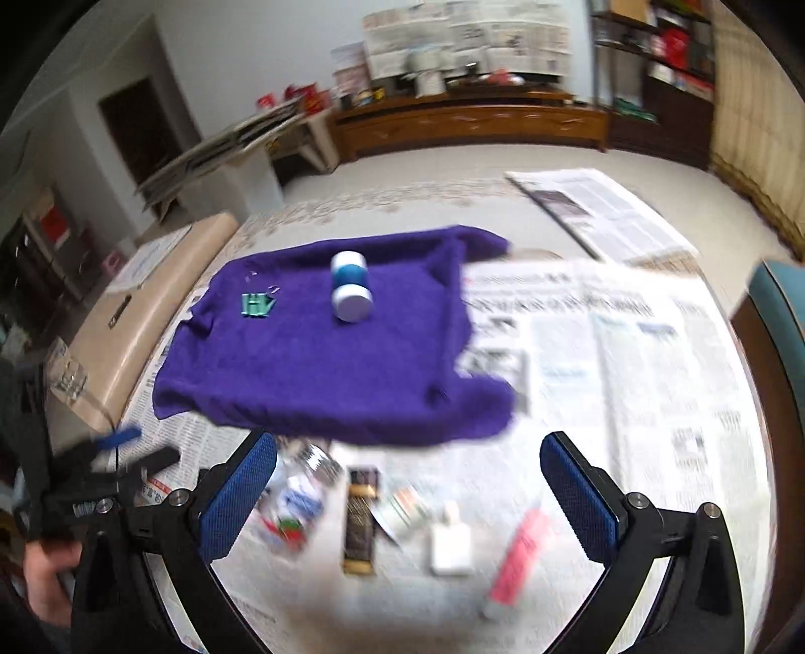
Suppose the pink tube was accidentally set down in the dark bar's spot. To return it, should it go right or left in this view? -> Right
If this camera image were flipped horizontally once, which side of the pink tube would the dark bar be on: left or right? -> Right
